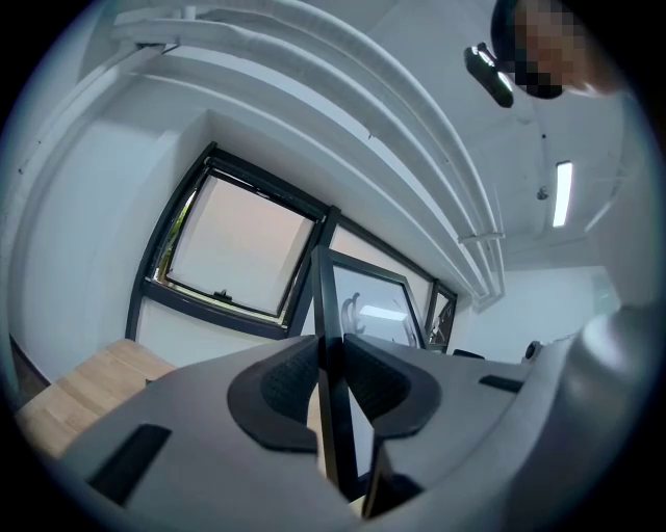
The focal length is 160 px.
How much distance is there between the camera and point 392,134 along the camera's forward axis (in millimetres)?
618

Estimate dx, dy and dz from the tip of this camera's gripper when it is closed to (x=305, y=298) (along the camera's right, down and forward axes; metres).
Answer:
(-0.160, 0.162, 0.786)

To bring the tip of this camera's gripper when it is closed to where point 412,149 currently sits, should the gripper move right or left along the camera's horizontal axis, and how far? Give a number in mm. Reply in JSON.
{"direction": "right", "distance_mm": 415}

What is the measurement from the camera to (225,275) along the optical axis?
0.855 metres

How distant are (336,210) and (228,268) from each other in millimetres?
798

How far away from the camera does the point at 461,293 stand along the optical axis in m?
2.121

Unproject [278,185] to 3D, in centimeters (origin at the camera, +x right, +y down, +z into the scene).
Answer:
(-32.3, -46.9, 87.3)

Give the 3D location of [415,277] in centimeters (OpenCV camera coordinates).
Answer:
(97.8, 18.6, 168.3)

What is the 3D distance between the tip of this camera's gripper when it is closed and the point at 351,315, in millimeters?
17

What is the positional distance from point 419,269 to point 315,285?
73.03 inches

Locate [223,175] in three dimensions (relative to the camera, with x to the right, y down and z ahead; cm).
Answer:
(-61.8, -49.9, 72.3)

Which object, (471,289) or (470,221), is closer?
(470,221)

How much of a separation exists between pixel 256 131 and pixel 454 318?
327.0cm

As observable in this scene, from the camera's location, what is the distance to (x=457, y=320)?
81.91 inches

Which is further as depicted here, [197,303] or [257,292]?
[257,292]

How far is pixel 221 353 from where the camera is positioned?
0.705 metres

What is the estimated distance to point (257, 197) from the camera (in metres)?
0.909

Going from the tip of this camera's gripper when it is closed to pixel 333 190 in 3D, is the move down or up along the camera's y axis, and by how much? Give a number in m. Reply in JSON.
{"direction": "up", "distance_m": 0.484}

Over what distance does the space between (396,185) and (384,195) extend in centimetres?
10.8

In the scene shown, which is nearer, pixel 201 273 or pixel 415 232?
pixel 201 273

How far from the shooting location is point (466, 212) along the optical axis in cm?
92.5

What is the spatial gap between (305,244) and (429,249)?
111.0 cm

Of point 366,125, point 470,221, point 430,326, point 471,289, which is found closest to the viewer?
point 366,125

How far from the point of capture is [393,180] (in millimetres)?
904

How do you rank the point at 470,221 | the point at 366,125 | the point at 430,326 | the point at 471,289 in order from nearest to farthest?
1. the point at 366,125
2. the point at 470,221
3. the point at 430,326
4. the point at 471,289

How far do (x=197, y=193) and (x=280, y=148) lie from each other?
0.563 meters

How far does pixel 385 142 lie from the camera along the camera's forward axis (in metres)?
0.669
